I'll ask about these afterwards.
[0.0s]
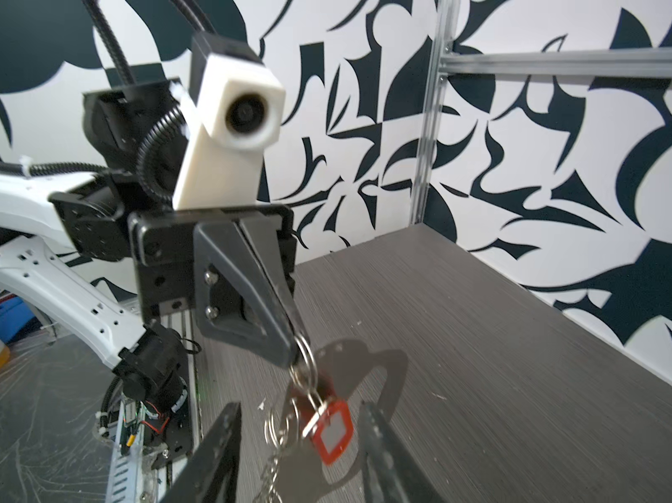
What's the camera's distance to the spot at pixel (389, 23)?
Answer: 66.1 centimeters
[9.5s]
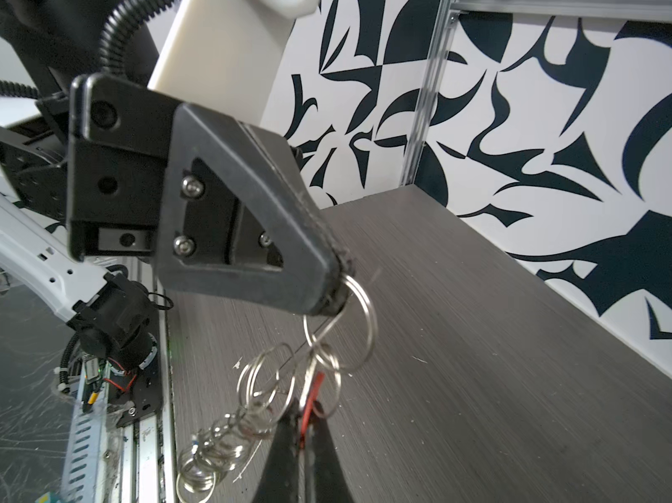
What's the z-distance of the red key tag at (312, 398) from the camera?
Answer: 9.0 centimeters
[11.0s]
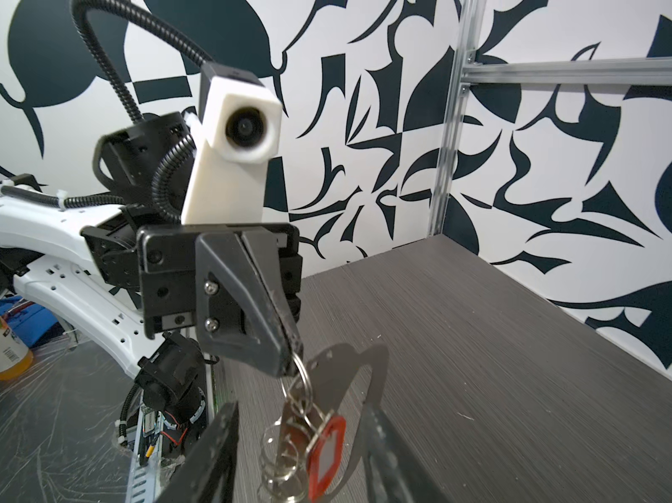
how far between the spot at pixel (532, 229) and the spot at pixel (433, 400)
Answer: 45.5 centimeters
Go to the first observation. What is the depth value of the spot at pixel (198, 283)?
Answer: 14.9 centimeters
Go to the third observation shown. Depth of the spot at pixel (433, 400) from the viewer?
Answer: 48.6 centimeters
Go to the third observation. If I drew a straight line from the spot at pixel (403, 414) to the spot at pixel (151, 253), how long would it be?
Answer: 45.7 centimeters
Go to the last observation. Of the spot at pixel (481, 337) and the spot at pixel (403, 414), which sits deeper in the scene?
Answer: The spot at pixel (481, 337)
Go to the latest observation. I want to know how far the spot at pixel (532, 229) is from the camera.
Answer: 70.6 centimeters
